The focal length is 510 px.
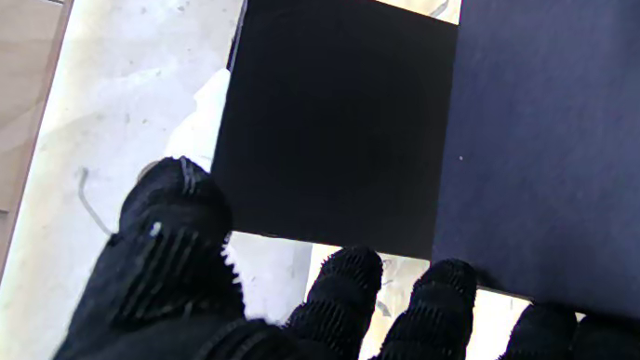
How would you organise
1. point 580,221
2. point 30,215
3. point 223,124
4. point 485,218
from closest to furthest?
point 580,221
point 485,218
point 223,124
point 30,215

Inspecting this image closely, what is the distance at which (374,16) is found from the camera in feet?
0.963

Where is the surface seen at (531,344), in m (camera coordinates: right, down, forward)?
(0.050, 0.038, 0.119)

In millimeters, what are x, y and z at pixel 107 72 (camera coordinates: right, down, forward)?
(-230, -118, 559)

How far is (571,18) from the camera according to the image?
13.9 cm

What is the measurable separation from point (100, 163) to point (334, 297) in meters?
0.476

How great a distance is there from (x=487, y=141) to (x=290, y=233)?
13.2 centimetres

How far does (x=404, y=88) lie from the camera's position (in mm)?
295

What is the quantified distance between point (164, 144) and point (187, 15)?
6.25 inches

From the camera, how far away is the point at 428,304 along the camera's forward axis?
132 mm

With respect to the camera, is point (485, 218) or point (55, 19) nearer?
point (485, 218)

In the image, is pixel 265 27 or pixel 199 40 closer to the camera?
pixel 265 27

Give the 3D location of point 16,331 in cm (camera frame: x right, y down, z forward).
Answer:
(-28.8, 14.3, 51.2)

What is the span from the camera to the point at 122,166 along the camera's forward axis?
1.813 ft

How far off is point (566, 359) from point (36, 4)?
0.610 meters

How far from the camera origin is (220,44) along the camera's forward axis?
60.8cm

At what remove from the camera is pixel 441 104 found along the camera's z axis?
0.990 ft

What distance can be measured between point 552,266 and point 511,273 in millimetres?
15

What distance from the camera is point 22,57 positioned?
1.766 feet

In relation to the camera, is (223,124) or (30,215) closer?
(223,124)

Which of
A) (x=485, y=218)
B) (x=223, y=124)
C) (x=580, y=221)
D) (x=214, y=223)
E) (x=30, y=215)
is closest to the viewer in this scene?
(x=214, y=223)

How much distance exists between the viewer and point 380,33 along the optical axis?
0.294m

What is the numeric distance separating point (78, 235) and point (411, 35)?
0.405 metres
